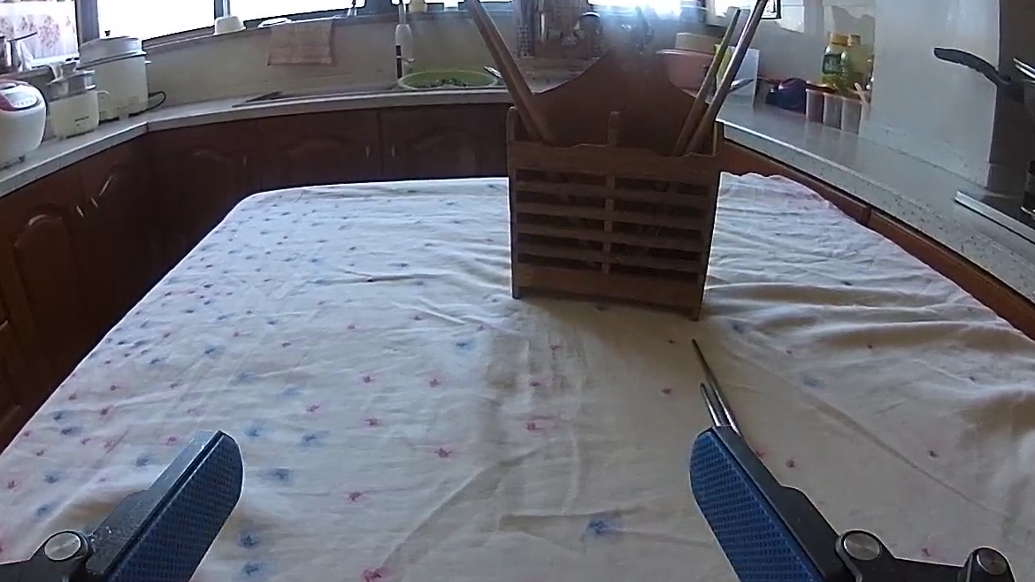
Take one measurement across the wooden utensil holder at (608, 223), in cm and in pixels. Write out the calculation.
Actual size ≈ 14.1 cm
Edge pixels: (509, 207), (714, 223)
Size in pixels = sqrt((714 - 509)^2 + (223 - 207)^2) = 206 px
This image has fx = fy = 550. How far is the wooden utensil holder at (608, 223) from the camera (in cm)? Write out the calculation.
Depth = focal length * actual size / size in pixels = 550 * 14.1 / 206 = 37.6 cm
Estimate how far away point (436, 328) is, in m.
0.358
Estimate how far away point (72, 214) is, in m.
1.037
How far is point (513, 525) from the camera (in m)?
0.205
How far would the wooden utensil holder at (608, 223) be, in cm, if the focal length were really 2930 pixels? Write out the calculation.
Depth = focal length * actual size / size in pixels = 2930 * 14.1 / 206 = 200.5 cm
